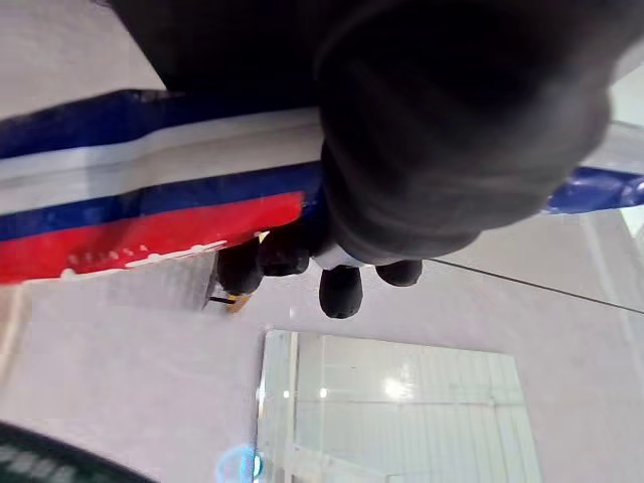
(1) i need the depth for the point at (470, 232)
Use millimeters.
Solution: 72 mm
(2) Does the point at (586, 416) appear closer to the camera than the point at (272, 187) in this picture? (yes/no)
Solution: No
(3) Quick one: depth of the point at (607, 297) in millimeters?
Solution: 942 mm
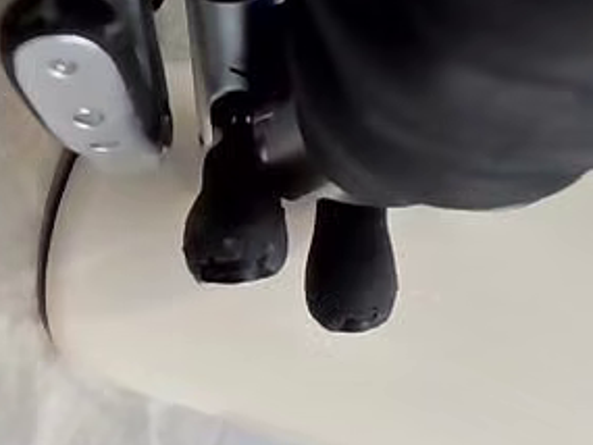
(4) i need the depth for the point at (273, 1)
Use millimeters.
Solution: 99 mm
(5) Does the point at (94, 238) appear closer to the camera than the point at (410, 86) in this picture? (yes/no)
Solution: No
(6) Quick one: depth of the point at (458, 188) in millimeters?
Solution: 76 mm
